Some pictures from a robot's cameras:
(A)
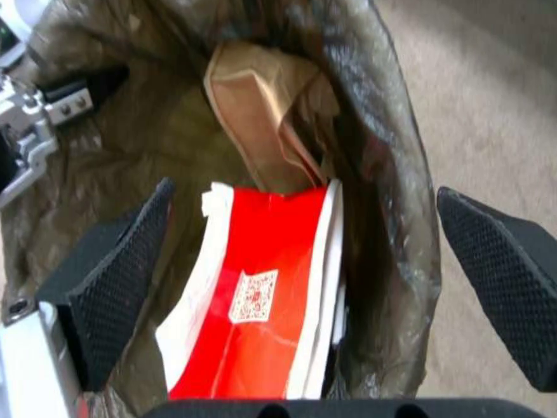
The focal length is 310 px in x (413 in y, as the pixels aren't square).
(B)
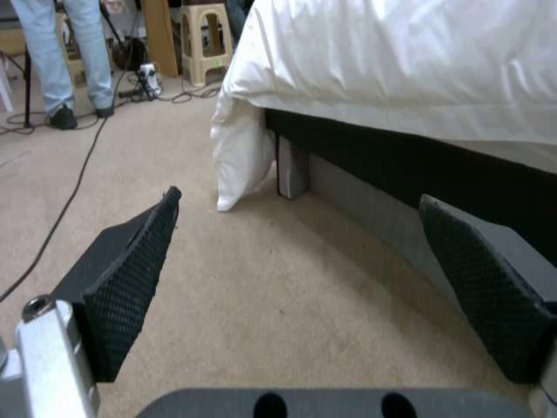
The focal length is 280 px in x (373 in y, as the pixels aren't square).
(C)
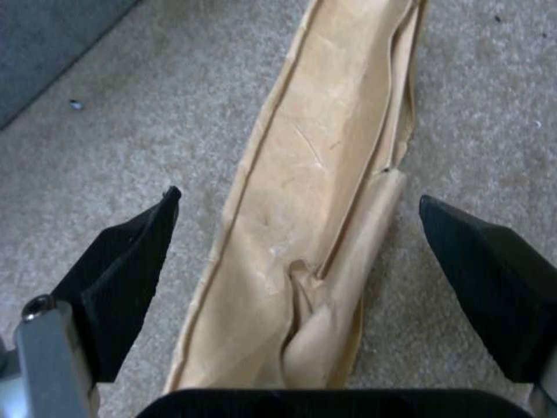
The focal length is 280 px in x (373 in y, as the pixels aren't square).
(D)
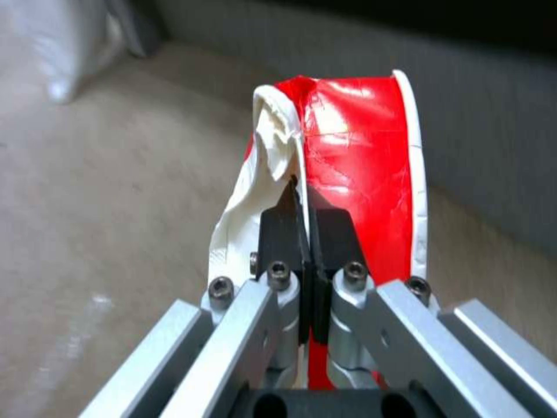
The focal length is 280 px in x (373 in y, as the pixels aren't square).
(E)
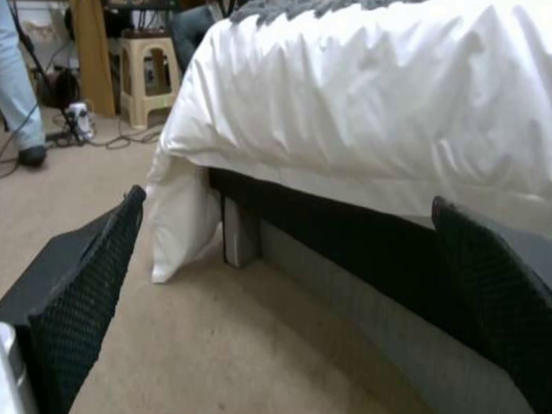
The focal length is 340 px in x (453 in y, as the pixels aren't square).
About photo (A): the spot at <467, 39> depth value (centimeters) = 63.6
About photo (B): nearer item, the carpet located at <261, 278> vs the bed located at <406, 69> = bed
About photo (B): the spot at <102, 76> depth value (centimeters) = 159.0
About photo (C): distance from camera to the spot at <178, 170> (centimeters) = 20.6
